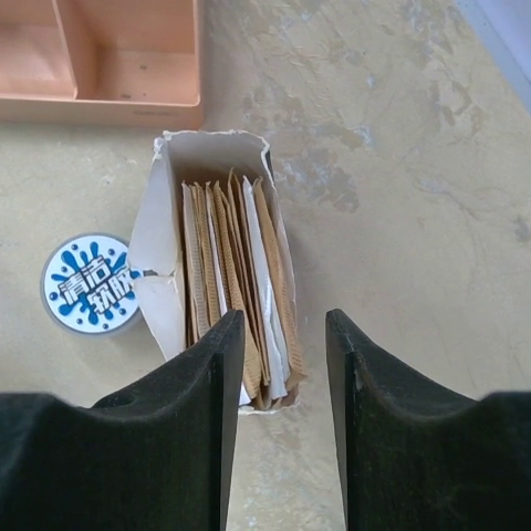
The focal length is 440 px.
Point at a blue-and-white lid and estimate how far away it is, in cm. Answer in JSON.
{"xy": [87, 276], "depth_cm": 26.0}
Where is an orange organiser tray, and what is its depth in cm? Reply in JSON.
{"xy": [75, 61], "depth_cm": 28.9}
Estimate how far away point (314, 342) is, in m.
0.346
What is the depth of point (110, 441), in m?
0.045
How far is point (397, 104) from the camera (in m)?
0.368
